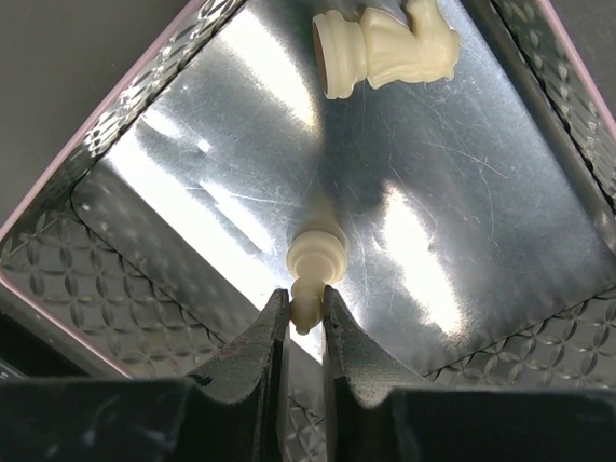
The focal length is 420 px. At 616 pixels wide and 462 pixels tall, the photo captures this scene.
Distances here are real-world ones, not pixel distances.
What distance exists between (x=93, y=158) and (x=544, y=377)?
18.9cm

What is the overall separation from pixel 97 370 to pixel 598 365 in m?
0.24

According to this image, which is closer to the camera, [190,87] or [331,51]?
[331,51]

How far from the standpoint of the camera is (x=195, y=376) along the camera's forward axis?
0.247 feet

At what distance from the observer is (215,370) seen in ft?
0.26

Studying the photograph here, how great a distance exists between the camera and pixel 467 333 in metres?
0.19

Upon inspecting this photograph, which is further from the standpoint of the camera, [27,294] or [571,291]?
[571,291]

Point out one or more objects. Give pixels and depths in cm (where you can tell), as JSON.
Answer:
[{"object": "pinkish-grey tray", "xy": [114, 128]}, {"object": "cream knight", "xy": [383, 46], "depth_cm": 11.9}]

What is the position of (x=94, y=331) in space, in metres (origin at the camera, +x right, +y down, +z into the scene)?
(-0.079, 0.038, 0.157)

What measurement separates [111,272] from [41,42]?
8.9cm

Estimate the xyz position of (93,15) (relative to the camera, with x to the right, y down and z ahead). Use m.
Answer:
(-0.072, -0.072, 0.144)

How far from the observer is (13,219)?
0.13 metres

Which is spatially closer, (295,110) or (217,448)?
(217,448)

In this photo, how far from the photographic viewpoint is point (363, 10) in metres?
0.13

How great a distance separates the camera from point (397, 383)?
7.2cm

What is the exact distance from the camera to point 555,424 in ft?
0.10

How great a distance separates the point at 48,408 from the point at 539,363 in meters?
0.18

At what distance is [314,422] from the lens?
0.731ft
